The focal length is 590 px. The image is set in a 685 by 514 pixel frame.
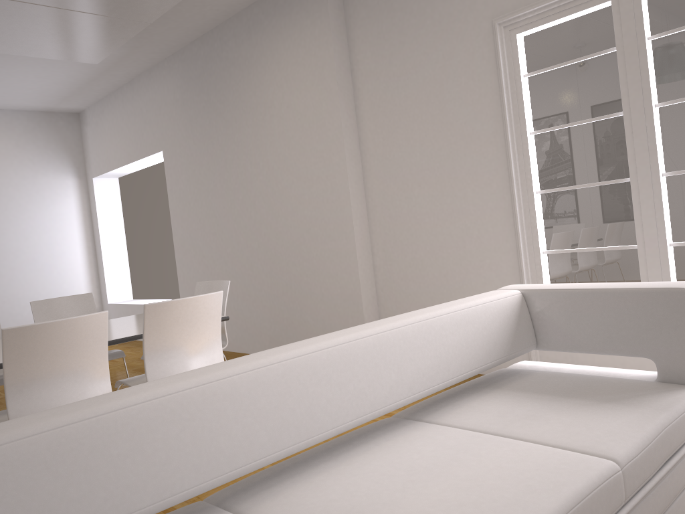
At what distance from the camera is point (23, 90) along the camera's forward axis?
7.70m

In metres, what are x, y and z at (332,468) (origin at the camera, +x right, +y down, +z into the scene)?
(-0.03, 0.62, 1.64)

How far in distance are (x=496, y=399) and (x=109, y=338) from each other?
2332 mm

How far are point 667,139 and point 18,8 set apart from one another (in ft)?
16.3

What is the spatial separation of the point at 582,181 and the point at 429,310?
7.15 ft

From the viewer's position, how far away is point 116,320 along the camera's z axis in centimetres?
444

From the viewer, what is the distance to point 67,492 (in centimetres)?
120

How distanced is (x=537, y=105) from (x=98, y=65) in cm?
539

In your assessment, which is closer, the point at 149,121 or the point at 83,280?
the point at 149,121

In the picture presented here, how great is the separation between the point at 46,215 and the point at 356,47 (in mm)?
5984

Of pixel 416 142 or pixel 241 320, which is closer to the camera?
pixel 416 142

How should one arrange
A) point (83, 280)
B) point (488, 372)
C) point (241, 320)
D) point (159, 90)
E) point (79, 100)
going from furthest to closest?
point (83, 280) > point (79, 100) > point (159, 90) > point (241, 320) > point (488, 372)

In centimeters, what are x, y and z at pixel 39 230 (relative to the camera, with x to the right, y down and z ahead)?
(-446, -21, 871)

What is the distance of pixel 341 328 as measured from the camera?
529 cm

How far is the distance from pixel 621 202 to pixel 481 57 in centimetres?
141

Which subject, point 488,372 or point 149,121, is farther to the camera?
point 149,121

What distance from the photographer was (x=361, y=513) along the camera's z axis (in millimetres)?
1358

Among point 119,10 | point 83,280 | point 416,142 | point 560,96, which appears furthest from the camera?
point 83,280

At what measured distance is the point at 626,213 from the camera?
12.0 feet

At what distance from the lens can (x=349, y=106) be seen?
16.8 ft

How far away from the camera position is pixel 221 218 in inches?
258

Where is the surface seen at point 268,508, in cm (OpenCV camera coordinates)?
(-18, 65, 145)

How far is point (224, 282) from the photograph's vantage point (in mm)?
4401
